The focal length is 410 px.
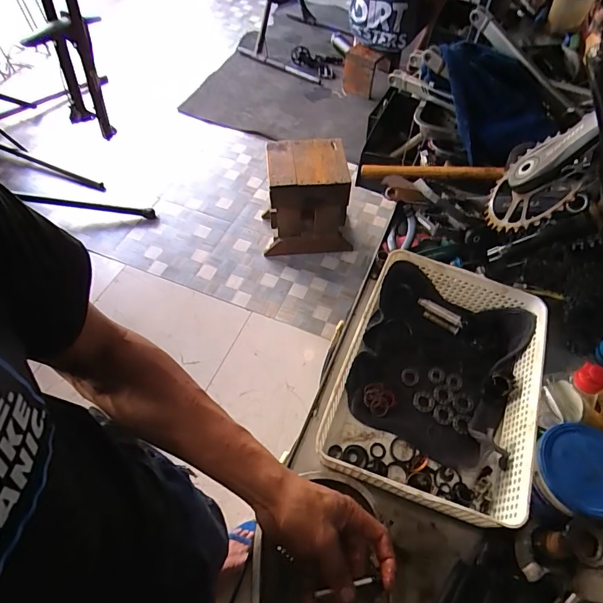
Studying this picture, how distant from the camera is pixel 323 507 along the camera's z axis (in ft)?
1.298

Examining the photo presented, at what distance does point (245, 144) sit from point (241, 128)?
132mm

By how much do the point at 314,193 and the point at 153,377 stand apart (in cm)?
120.9

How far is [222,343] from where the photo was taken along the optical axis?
5.247 ft

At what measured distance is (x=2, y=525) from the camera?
23.2 cm

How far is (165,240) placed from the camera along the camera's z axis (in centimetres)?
183.7

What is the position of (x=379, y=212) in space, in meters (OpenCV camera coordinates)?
(0.383, -0.437, 1.985)

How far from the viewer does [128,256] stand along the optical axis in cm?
178.6

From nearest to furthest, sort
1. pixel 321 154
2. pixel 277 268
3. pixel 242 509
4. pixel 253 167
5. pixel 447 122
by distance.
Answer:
pixel 447 122 < pixel 242 509 < pixel 321 154 < pixel 277 268 < pixel 253 167

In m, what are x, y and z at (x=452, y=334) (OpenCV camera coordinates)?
(0.239, 0.053, 0.633)

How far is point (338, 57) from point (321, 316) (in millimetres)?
1821

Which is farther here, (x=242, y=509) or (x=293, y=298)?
(x=293, y=298)

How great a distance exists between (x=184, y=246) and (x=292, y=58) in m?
1.562

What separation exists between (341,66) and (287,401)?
84.09 inches

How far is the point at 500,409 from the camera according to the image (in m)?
0.558

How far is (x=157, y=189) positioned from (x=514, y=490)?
1.953m

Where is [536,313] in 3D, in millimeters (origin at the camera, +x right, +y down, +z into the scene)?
(350, 17, 589)

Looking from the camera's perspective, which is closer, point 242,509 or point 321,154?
point 242,509

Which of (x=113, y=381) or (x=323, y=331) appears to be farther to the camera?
(x=323, y=331)

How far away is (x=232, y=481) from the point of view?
413 mm

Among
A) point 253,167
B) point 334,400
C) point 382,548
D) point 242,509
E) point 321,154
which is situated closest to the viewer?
point 382,548

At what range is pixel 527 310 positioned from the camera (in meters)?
0.599

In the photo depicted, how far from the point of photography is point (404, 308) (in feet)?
2.117
